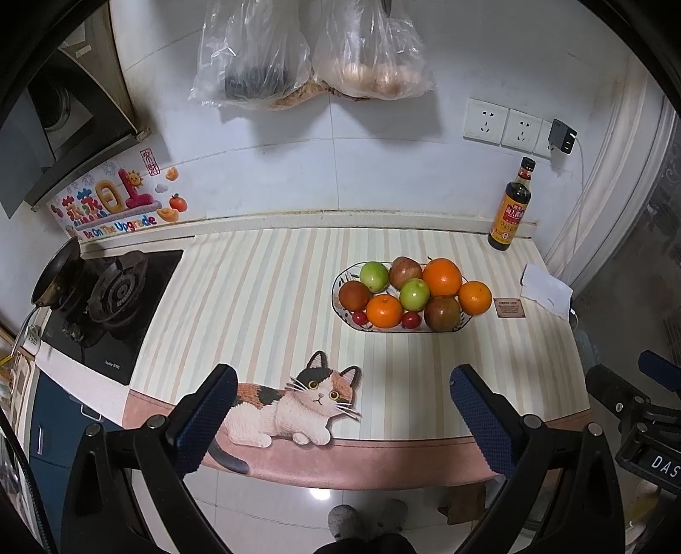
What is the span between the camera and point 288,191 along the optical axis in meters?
0.562

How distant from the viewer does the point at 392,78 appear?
26.9 cm

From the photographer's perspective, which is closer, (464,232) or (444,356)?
(444,356)

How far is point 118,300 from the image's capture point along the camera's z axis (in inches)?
20.17

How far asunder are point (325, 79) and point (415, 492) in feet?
4.336

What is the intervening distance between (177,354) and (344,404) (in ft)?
1.148

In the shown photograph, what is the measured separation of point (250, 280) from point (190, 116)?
0.395 metres

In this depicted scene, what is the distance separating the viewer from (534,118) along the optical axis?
0.331 meters

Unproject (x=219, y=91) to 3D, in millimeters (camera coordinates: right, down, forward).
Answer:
(-176, -285, 263)

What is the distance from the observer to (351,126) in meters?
0.427

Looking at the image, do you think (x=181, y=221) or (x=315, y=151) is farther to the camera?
(x=181, y=221)

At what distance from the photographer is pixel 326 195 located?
1.877ft

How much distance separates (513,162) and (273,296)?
60.1 centimetres

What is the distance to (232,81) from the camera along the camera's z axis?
25.6 centimetres

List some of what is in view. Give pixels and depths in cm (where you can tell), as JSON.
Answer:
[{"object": "white cloth", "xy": [547, 290], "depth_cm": 45.8}, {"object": "soy sauce bottle", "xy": [510, 206], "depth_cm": 46.6}, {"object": "patterned oval plate", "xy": [342, 278]}, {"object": "gas stove", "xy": [113, 294]}]

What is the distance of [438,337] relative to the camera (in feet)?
1.457

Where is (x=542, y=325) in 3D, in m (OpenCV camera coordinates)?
(0.425, 0.074, 0.434)

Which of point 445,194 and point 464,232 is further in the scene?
point 464,232
